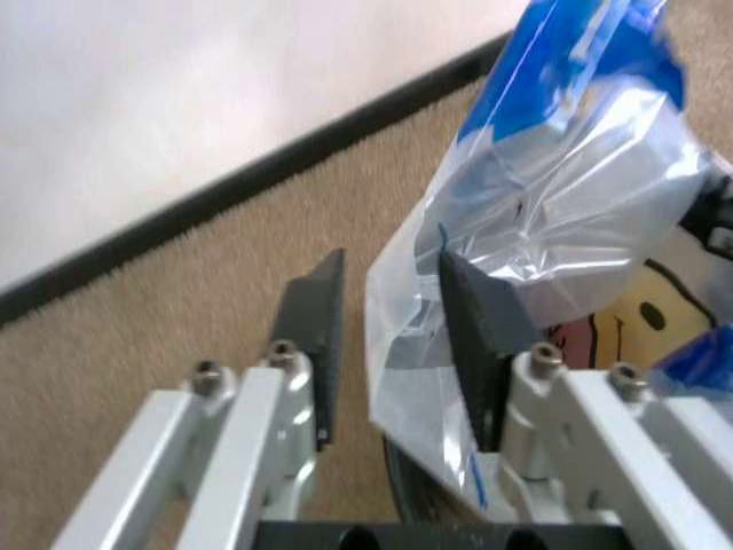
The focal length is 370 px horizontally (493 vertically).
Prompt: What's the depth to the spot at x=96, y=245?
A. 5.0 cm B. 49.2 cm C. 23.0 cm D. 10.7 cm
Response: B

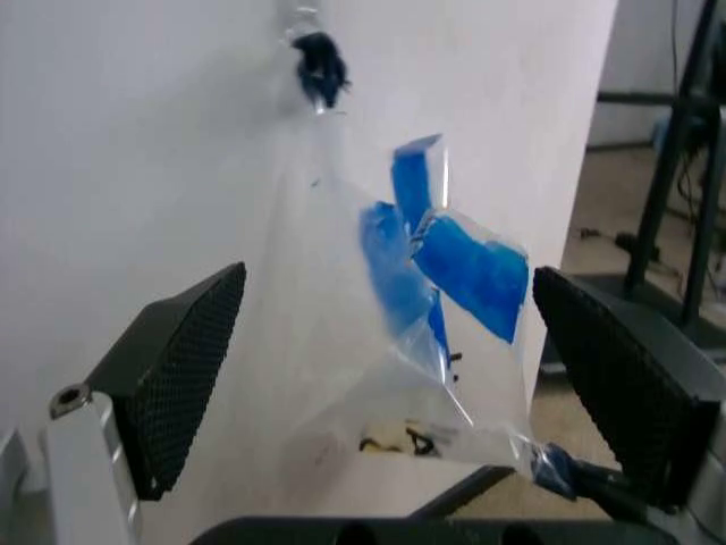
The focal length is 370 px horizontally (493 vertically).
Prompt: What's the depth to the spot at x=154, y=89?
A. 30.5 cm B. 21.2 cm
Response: A

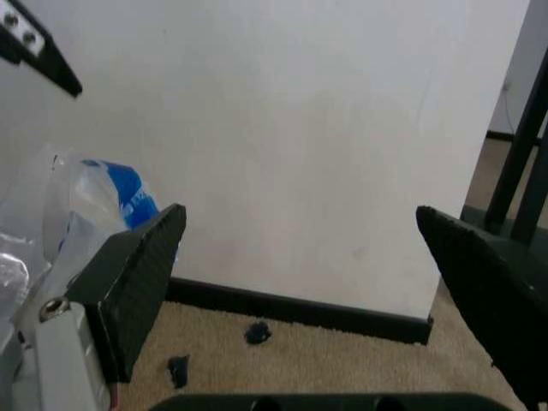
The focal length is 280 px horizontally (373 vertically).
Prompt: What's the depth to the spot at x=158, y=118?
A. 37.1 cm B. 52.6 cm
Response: B

